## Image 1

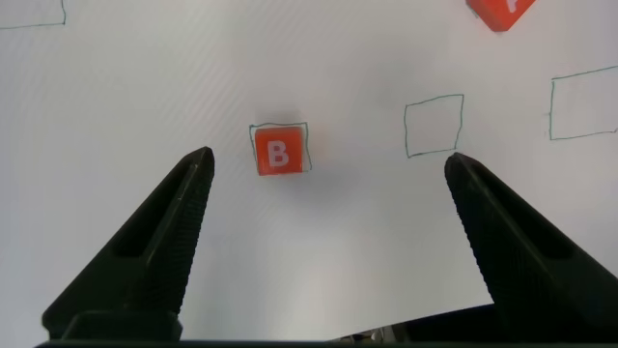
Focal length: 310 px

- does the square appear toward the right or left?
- right
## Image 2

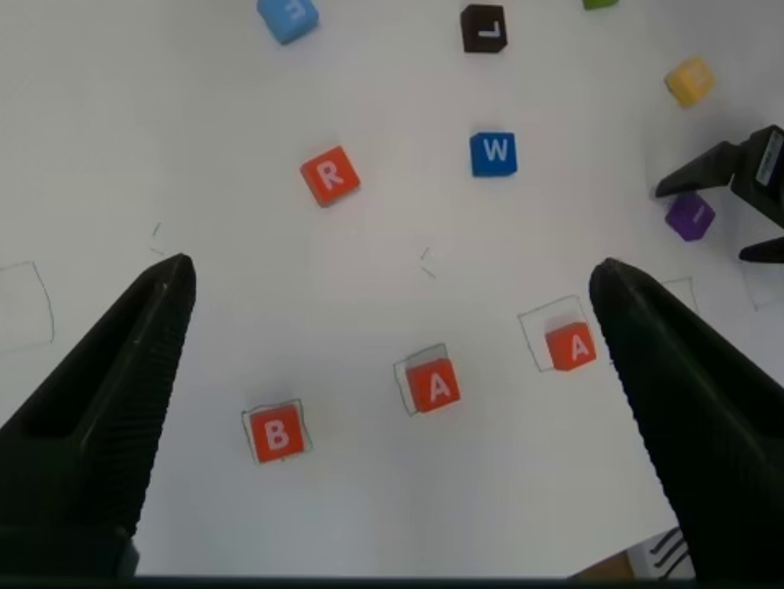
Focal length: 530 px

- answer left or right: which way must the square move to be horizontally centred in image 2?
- right
